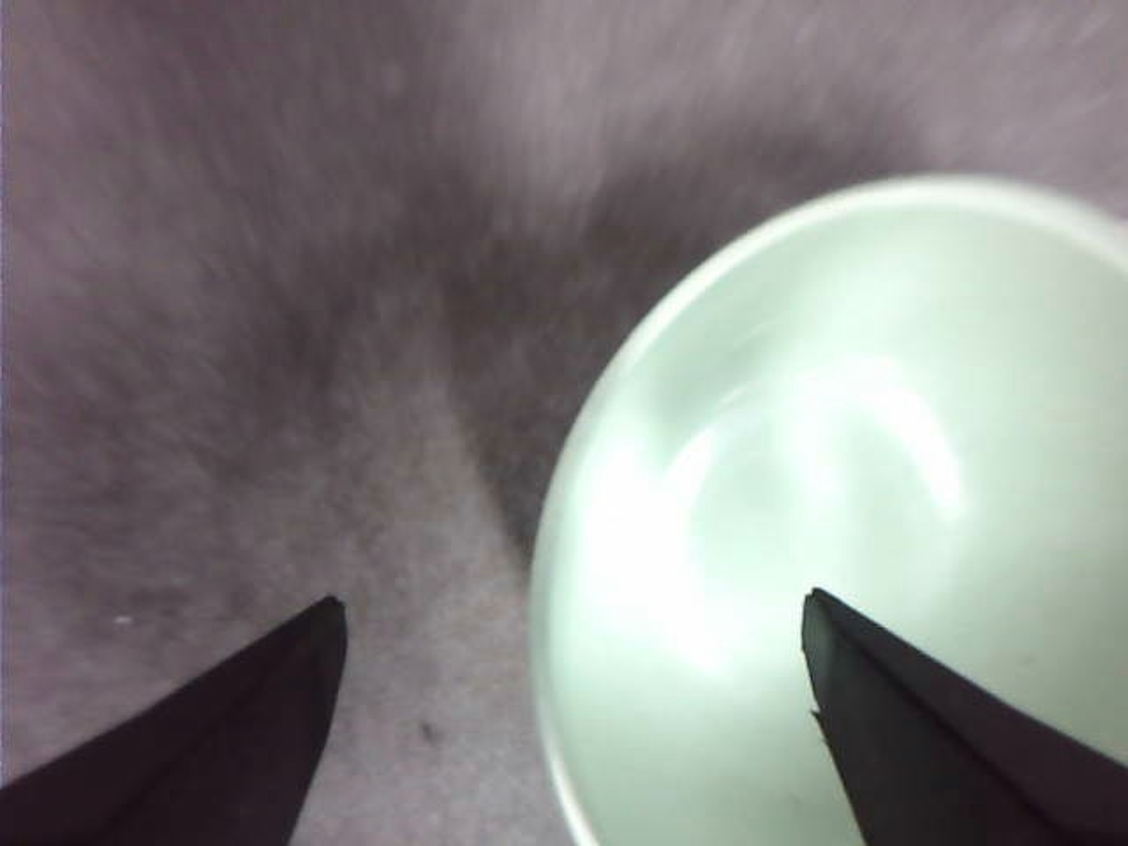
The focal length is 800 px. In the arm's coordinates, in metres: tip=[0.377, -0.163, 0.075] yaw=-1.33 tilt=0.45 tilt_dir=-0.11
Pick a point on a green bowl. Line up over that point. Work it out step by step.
Green bowl: at (871, 409)
Spot straight below the gripper: (577, 610)
Error right in the image: about 0.069 m
Error up in the image: about 0.034 m
Image right, in the arm's axes = (cos(yaw), sin(yaw)) = (cos(-1.33), sin(-1.33)) = (0.238, -0.971)
Image up, in the arm's axes = (-sin(yaw), cos(yaw)) = (0.971, 0.238)
Move = error right * image right + error up * image up = 0.069 * (0.238, -0.971) + 0.034 * (0.971, 0.238) = (0.049, -0.059) m
Target = tip + move = (0.377, -0.163) + (0.049, -0.059) = (0.426, -0.222) m
Distance to move = sqrt(0.049^2 + (-0.059)^2) = 0.077 m
Already lined up (within 0.02 m)? 0.077 >= 0.02, so no
